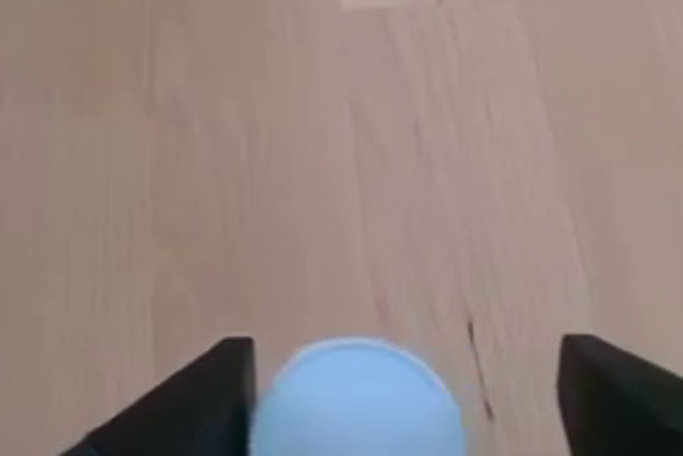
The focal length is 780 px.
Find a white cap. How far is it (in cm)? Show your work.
Position in the image: (359, 445)
Edges: (251, 451), (464, 451)
Size in the image = 464 - 251 = 213 px
True size: about 2.6 cm
Distance from the camera = focal length * true size / size in the image = 780 * 2.6 / 213 = 9.5 cm
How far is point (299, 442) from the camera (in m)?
0.093
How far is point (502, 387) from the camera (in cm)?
15.8
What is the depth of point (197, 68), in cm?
18.8
